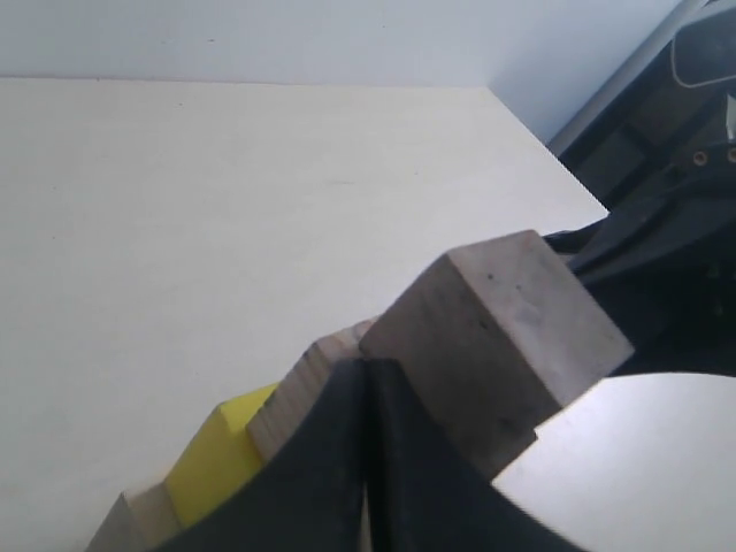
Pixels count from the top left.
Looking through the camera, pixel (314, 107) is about 23.2 inches away.
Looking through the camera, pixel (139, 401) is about 11.8 inches away.
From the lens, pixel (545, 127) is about 48.3 inches away.
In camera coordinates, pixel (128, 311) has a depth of 13.0 inches.
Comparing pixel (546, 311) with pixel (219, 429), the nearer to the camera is pixel (546, 311).
